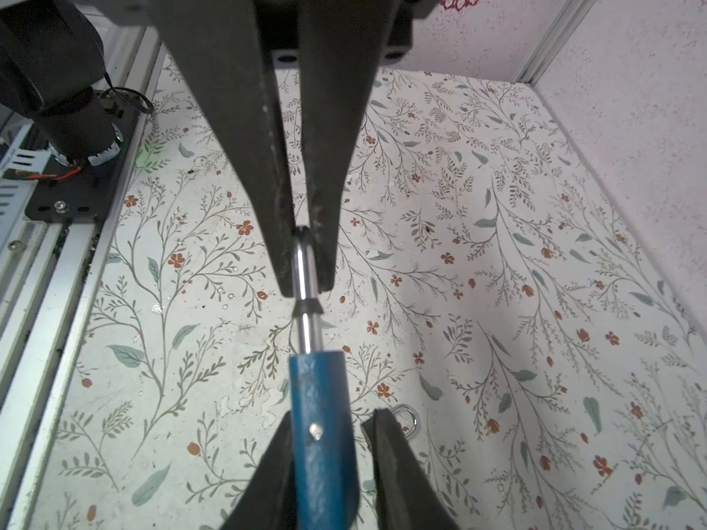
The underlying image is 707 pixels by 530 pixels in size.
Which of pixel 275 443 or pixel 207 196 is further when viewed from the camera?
pixel 207 196

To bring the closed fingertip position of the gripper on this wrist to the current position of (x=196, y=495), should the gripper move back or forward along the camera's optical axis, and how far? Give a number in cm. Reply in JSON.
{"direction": "forward", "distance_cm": 12.8}

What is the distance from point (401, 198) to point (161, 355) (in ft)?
1.061

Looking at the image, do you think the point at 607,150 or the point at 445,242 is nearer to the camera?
the point at 445,242

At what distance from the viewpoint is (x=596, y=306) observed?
39.3 cm

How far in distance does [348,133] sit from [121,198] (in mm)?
364

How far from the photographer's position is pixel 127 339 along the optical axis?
10.23 inches

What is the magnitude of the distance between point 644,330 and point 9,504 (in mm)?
640

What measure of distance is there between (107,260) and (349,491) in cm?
33.5

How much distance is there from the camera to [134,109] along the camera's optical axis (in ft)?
1.224

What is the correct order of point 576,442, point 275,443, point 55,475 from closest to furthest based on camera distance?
point 275,443 → point 55,475 → point 576,442

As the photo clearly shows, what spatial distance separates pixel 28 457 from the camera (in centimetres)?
21.5

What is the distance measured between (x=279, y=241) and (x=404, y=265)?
0.948 feet

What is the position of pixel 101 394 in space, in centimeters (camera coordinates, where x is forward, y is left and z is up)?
(23.8, 20.9, -10.0)

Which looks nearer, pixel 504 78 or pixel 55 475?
pixel 55 475

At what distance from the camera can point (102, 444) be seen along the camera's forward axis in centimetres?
22.4

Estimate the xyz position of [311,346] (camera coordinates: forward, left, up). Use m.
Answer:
(0.071, 0.010, -0.018)

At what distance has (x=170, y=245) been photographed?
309 millimetres

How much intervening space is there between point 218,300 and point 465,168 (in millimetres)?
397

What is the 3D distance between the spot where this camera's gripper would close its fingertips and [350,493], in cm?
2.9

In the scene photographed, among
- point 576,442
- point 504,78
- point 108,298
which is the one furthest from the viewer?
point 504,78

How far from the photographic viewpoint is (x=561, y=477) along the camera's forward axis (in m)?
0.288

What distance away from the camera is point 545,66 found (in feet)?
2.155

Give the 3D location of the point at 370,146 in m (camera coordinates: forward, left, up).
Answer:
(0.447, -0.025, 0.169)

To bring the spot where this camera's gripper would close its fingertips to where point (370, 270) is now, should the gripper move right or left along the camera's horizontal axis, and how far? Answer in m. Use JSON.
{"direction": "right", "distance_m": 0.025}

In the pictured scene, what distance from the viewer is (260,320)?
0.962 feet

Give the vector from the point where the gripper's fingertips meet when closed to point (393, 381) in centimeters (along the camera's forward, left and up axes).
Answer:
(19.9, -4.3, -5.8)
